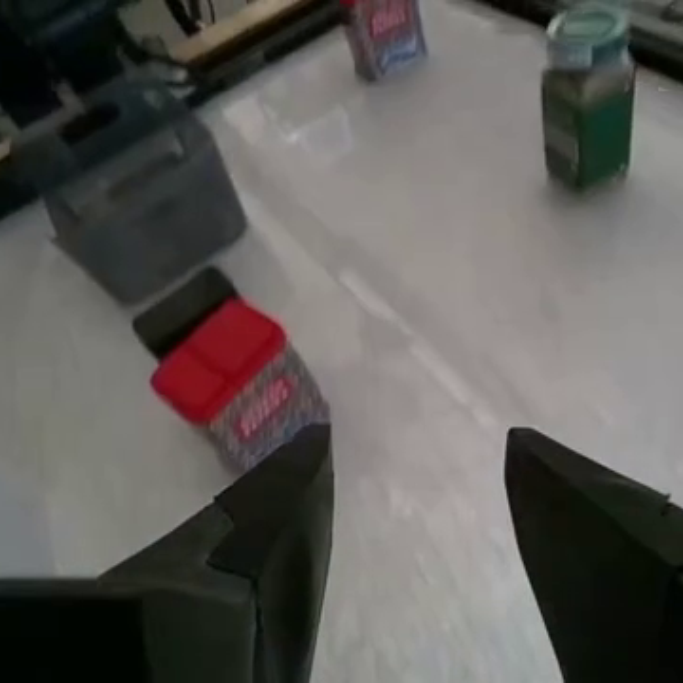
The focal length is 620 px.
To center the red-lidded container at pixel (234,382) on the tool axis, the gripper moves 0.075 metres to the left and 0.067 metres down.
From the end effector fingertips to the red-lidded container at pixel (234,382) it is 0.205 metres.
